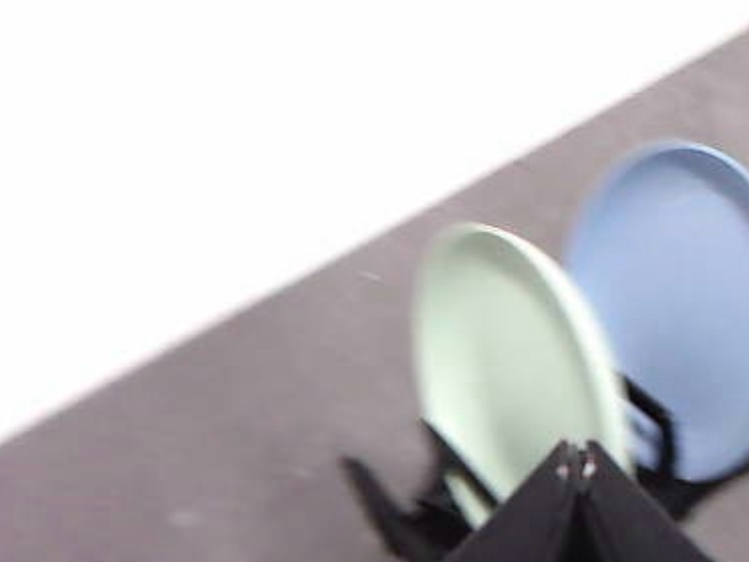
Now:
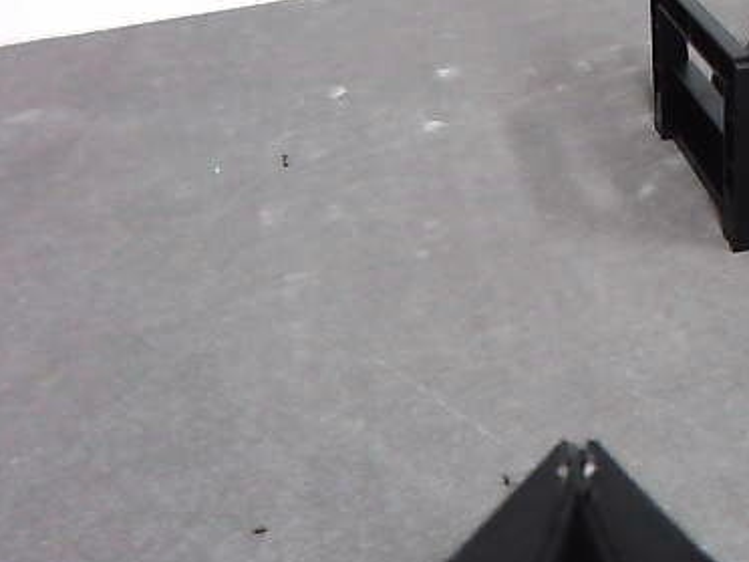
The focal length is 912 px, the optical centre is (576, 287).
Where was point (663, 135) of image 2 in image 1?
[389, 552]
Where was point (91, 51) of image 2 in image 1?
out of view
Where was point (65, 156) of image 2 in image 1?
out of view
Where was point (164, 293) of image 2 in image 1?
out of view
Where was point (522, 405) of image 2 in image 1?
out of view
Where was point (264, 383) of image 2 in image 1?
out of view
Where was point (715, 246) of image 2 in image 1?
out of view
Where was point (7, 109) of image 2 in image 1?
out of view
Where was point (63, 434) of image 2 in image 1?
out of view
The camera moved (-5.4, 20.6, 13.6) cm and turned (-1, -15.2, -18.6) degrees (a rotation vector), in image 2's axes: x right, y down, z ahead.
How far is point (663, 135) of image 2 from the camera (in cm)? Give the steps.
In image 1: (389, 552)
Lens distortion: small
Without the rotation = (389, 552) rotated by (1, 15.2, 18.6) degrees = (560, 495)
Disparity in y = 495 - 135 = 360 px
Pixels from centre = 495 - 287 = 208 px
Depth = (focal length * move down - pixels from centre * move ahead) / disparity = (912 * 20.6 - 208 * 13.6) / 360 = (18787.2 - 2828.8) / 360 = 15958.4 / 360 = 44.3 cm
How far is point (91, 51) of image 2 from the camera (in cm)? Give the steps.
In image 1: out of view, so can't triangulate
Depth ≈ 62.7 cm
